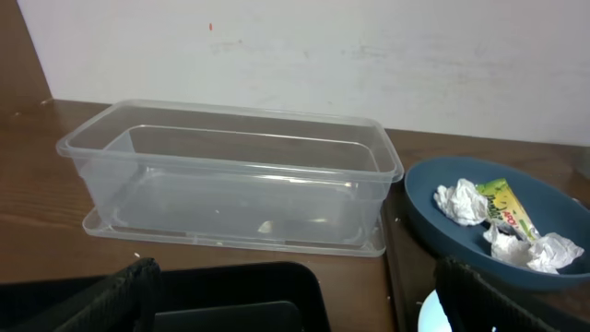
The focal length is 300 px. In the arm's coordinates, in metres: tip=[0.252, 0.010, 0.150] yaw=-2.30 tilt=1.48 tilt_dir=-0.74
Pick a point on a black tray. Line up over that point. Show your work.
Black tray: at (230, 294)
Going straight down, the gripper lands: below the image
Error right in the image ≈ -0.041 m
Error up in the image ≈ 0.094 m
Image right, in the arm's axes = (cos(yaw), sin(yaw)) = (cos(-2.30), sin(-2.30)) = (-0.666, -0.746)
Image up, in the arm's axes = (-sin(yaw), cos(yaw)) = (0.746, -0.666)
Move = error right · image right + error up · image up = -0.041 · (-0.666, -0.746) + 0.094 · (0.746, -0.666) = (0.097, -0.032) m
Target = tip + move = (0.252, 0.010) + (0.097, -0.032) = (0.349, -0.022) m
Distance to move = √(0.097² + (-0.032)²) = 0.102 m
Already lined up (within 0.02 m)? 0.102 ≥ 0.02, so no
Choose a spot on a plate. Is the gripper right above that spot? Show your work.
Plate: at (442, 234)
Going straight down, the gripper lands: below the image
Error right in the image ≈ 0.151 m
Error up in the image ≈ 0.147 m
Image right, in the arm's axes = (cos(yaw), sin(yaw)) = (cos(-2.30), sin(-2.30)) = (-0.666, -0.746)
Image up, in the arm's axes = (-sin(yaw), cos(yaw)) = (0.746, -0.666)
Move = error right · image right + error up · image up = 0.151 · (-0.666, -0.746) + 0.147 · (0.746, -0.666) = (0.009, -0.211) m
Target = tip + move = (0.252, 0.010) + (0.009, -0.211) = (0.261, -0.201) m
Distance to move = √(0.009² + (-0.211)²) = 0.211 m
Lined up (within 0.02 m)? 0.211 ≥ 0.02, so no
